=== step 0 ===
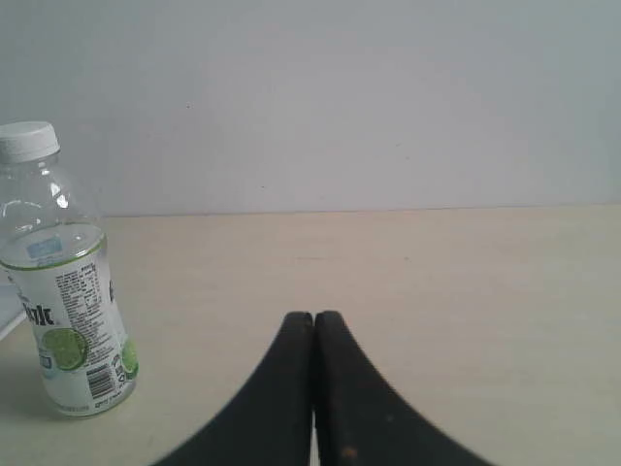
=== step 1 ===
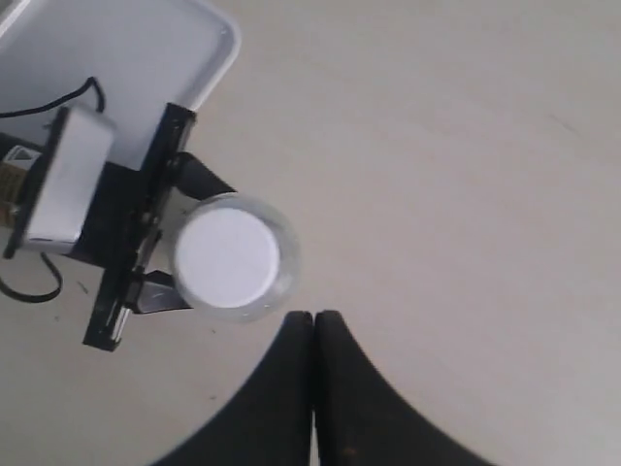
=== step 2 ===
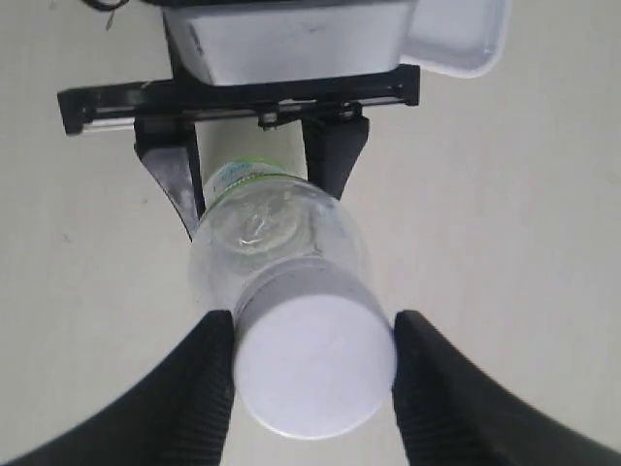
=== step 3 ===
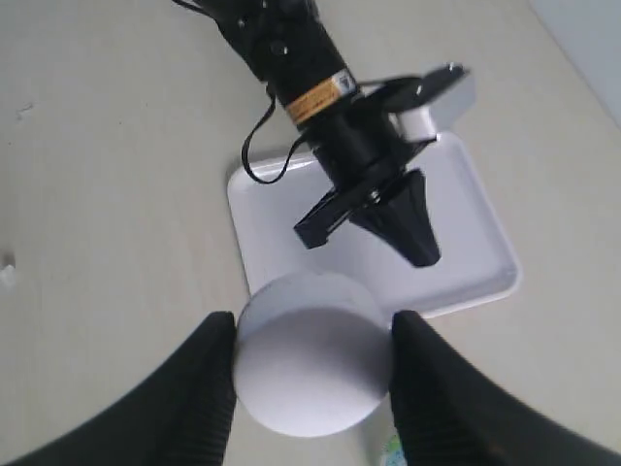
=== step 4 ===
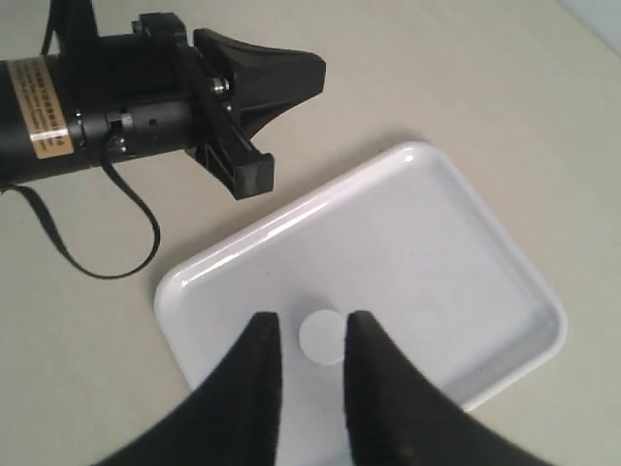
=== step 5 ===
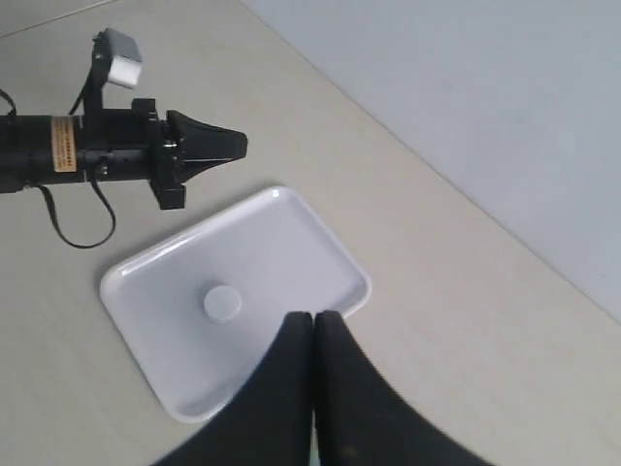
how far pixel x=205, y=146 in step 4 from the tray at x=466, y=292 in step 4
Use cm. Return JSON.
{"answer_cm": 23.5}
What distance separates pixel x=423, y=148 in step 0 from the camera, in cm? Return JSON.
{"answer_cm": 66.3}
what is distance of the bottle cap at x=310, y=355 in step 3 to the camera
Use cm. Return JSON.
{"answer_cm": 9.8}
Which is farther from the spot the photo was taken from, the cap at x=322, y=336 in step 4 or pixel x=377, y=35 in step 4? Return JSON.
{"answer": "pixel x=377, y=35 in step 4"}
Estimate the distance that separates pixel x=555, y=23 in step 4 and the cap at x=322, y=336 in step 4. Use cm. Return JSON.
{"answer_cm": 34.8}
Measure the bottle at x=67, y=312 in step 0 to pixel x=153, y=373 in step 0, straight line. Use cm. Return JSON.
{"answer_cm": 12.2}
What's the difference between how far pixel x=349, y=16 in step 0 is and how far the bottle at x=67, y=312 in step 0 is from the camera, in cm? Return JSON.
{"answer_cm": 26.5}
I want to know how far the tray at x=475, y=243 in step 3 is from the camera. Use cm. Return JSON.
{"answer_cm": 48.5}
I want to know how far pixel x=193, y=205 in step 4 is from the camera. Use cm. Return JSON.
{"answer_cm": 39.5}
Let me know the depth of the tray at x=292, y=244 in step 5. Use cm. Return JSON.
{"answer_cm": 58.0}
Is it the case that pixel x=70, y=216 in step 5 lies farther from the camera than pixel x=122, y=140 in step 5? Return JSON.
{"answer": true}
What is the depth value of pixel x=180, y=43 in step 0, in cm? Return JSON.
{"answer_cm": 61.3}
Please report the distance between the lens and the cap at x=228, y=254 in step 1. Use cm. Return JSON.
{"answer_cm": 19.0}
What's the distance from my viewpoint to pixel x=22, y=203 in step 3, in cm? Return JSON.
{"answer_cm": 48.0}
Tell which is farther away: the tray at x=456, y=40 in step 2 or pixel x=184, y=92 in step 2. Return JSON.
{"answer": "tray at x=456, y=40 in step 2"}
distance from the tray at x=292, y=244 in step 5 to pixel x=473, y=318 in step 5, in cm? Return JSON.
{"answer_cm": 23.3}
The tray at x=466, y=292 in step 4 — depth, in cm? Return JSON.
{"answer_cm": 36.6}
